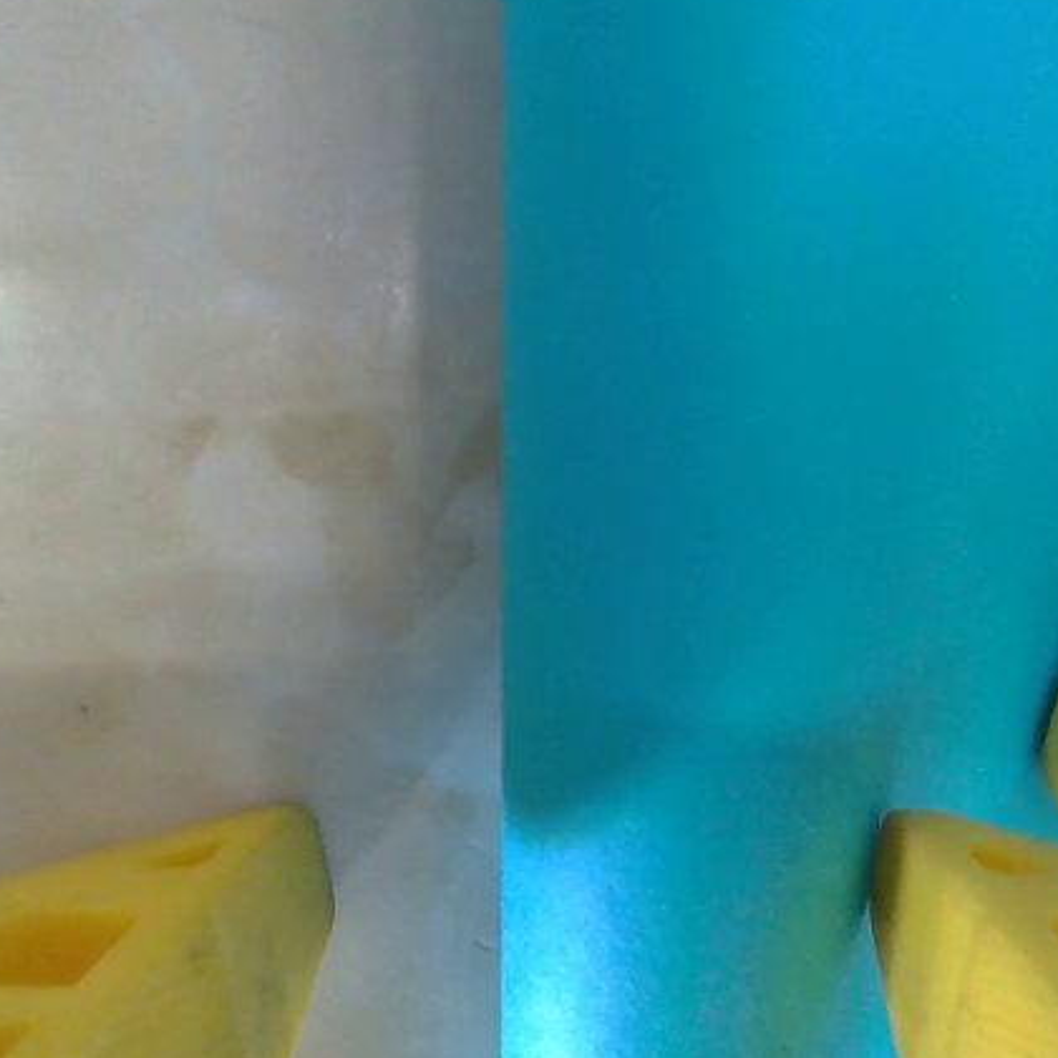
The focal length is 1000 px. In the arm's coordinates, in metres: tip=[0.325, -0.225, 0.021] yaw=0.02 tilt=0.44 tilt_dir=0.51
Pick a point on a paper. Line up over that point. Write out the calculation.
Paper: at (857, 386)
Going straight down, the gripper lands at: (583, 837)
Offset right in the picture ≈ 0.029 m
Offset up in the picture ≈ 0.042 m
Picture right, in the arm's axes = (cos(yaw), sin(yaw)) = (cos(0.02), sin(0.02)) = (1.000, 0.020)
Picture up, in the arm's axes = (-sin(yaw), cos(yaw)) = (-0.020, 1.000)
Move = offset right × picture right + offset up × picture up = 0.029 × (1.000, 0.020) + 0.042 × (-0.020, 1.000) = (0.028, 0.043) m
Target = tip + move = (0.325, -0.225) + (0.028, 0.043) = (0.353, -0.182) m
Length of the move = √(0.028² + 0.043²) = 0.051 m
Lined up to begin with (within 0.02 m)? 0.051 ≥ 0.02, so no
